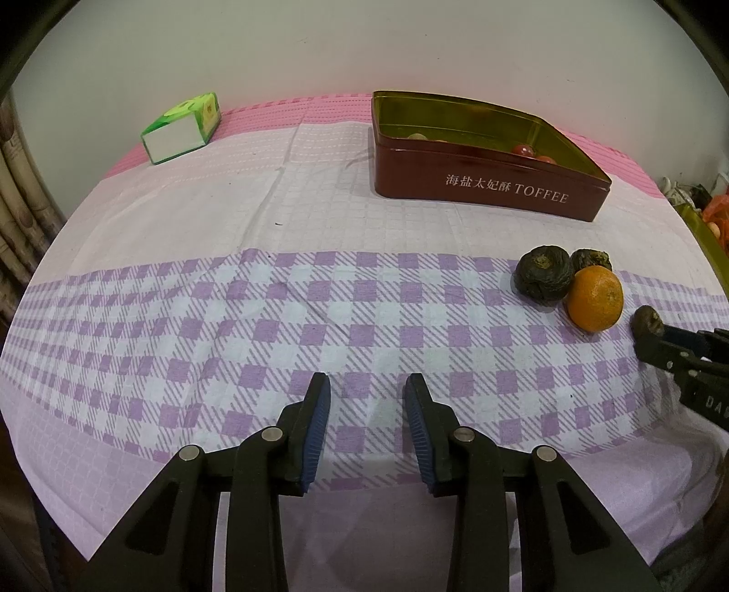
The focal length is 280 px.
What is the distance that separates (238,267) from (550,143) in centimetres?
38.5

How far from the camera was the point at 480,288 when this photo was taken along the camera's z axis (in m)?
0.161

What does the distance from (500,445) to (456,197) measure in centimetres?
18.2

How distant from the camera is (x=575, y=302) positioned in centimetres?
13.5

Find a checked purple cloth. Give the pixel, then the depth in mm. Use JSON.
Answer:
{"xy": [318, 310], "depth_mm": 151}

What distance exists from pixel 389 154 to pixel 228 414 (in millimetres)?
192

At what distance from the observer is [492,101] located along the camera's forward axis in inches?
14.94

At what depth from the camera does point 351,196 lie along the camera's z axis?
0.690 ft

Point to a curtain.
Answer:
(20, 205)

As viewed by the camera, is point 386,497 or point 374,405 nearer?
point 386,497

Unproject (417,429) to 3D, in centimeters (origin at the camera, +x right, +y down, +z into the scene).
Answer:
(1.8, 4.3, 9.2)

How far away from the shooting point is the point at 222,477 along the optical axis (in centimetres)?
6.1

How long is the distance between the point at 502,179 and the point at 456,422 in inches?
7.53

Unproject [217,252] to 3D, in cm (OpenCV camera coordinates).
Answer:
(-10.5, -3.9, 17.7)

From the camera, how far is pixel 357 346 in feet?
0.460

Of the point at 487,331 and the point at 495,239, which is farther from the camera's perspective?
the point at 495,239

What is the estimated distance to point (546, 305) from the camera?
0.154m

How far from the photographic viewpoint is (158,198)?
0.758ft

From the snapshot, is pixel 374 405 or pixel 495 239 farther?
pixel 495 239
